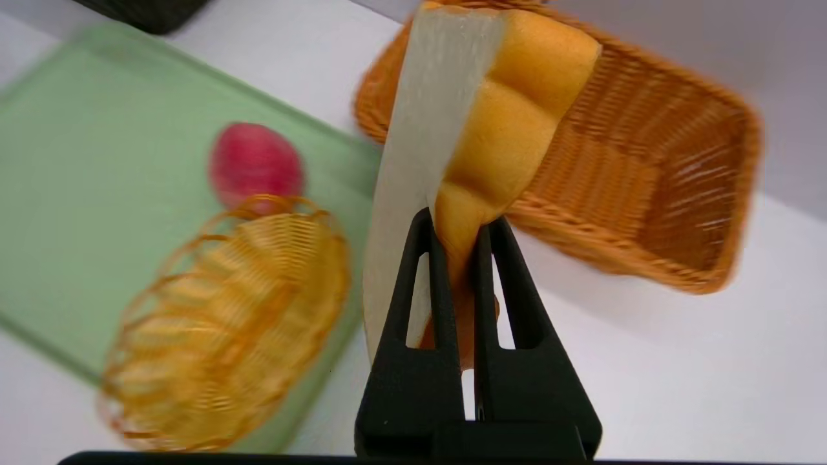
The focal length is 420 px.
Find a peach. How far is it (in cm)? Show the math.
Location: (255, 161)
Edge pixels: (210, 170), (298, 153)
Size in the image = √((298 − 210)² + (170 − 153)²) = 90 px
Physical size ≈ 6.4 cm
Depth = focal length × physical size / size in the image = 420 × 6.4 / 90 = 29.9 cm
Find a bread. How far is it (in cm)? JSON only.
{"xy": [466, 136], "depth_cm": 9.2}
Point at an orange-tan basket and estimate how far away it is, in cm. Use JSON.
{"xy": [652, 194], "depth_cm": 39.0}
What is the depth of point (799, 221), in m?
0.409
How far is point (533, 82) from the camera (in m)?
0.084
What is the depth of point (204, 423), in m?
0.259
